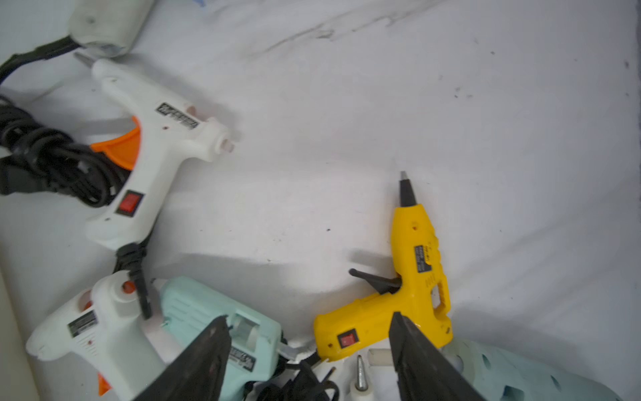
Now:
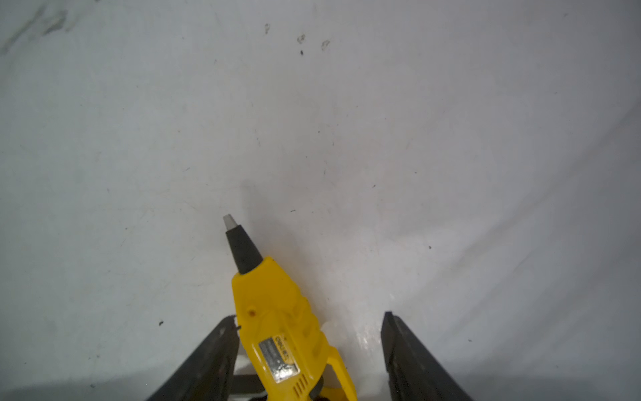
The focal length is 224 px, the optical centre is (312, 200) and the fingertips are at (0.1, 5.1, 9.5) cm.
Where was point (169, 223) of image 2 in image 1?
[355, 168]
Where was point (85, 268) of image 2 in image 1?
[294, 180]
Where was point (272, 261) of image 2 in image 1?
[421, 206]
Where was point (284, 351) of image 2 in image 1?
[428, 256]
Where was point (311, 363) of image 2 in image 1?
[437, 271]
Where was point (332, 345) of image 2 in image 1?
[443, 271]
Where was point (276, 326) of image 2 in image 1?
[426, 240]
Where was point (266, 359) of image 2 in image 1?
[416, 257]
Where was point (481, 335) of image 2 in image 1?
[519, 296]
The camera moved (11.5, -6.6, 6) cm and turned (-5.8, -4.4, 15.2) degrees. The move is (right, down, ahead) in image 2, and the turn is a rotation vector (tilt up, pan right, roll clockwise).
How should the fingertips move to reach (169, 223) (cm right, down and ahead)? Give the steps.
Same point in image 1: (355, 168)
Lens distortion: small
With the camera's turn undone = (355, 168) rotated by (5.8, 4.4, -15.2) degrees = (361, 131)
Shift in x = 361 - 169 = 192 px
Pixels from centre = 361 - 312 = 49 px
Depth = (focal length * move right - pixels from centre * move ahead) / shift = (224 * 11.5 - 49 * 6) / 192 = (2576 - 294) / 192 = 2282 / 192 = 11.9 cm
Right of the camera = (x - centre x) * depth / focal length = (169 - 312) * 11.9 / 224 = -7.6 cm
Down from the camera = (y - centre y) * depth / focal length = (223 - 200) * 11.9 / 224 = 1.2 cm
Offset = (right, down, depth) - fingertips = (-7.6, 1.2, 11.9) - (0.1, 5.1, 9.5) = (-7.7, -3.9, 2.4) cm
Between the fingers? no
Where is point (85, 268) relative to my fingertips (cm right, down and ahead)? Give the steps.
Same point in image 1: (294, 180)
Lens distortion: small
With the camera's turn undone = (294, 180) rotated by (5.8, 4.4, -15.2) degrees = (303, 160)
Shift in x = 303 - 85 = 218 px
Pixels from centre = 303 - 312 = -9 px
Depth = (focal length * move right - pixels from centre * move ahead) / shift = (224 * 11.5 - (-9) * 6) / 218 = (2576 - (-54)) / 218 = 2630 / 218 = 12.1 cm
Right of the camera ~ -12.3 cm
Down from the camera ~ 3.4 cm
Offset = (right, down, depth) - fingertips = (-12.3, 3.4, 12.1) - (0.1, 5.1, 9.5) = (-12.4, -1.7, 2.6) cm
Between the fingers? no
